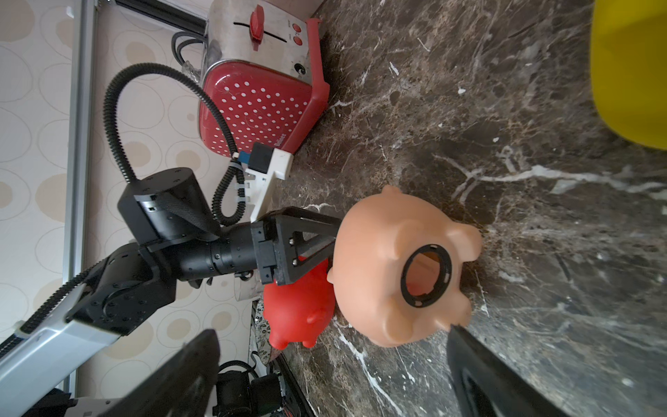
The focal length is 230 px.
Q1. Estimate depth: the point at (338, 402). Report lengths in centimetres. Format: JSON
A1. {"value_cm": 34.7}

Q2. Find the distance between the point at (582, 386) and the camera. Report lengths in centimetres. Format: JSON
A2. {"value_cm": 14.1}

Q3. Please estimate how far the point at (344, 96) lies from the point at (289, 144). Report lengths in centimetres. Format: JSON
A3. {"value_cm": 15.5}

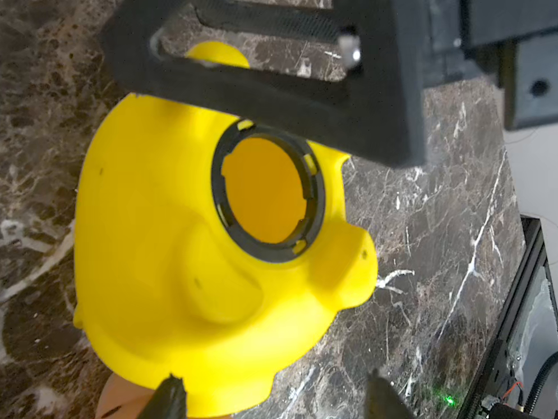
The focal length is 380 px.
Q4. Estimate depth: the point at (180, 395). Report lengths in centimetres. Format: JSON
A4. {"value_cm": 9.1}

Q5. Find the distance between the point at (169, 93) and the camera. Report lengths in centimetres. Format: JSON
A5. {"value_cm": 9.3}

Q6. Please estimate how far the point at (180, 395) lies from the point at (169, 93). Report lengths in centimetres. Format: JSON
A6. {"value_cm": 6.8}

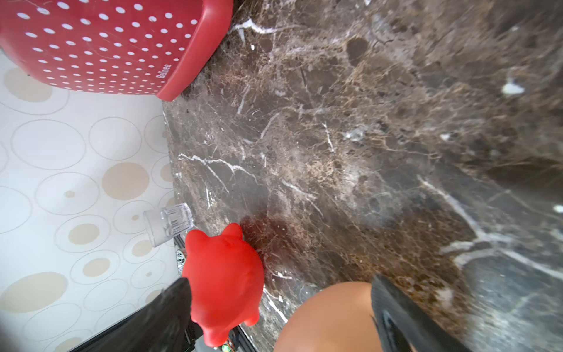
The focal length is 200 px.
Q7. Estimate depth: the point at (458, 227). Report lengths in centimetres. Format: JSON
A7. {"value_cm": 12.0}

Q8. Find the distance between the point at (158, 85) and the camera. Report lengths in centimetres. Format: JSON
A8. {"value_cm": 31.8}

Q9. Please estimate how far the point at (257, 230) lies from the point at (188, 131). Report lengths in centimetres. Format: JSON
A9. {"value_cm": 24.7}

